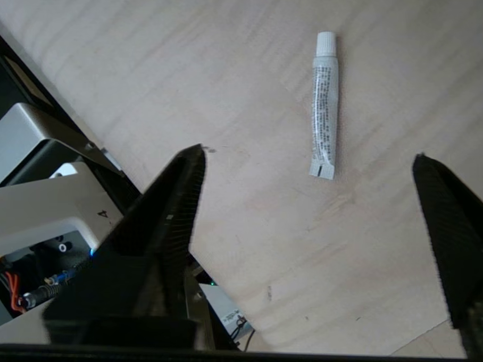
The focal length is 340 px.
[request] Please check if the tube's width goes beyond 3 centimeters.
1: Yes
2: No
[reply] 2
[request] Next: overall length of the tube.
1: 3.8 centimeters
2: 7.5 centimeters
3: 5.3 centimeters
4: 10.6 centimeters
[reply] 2
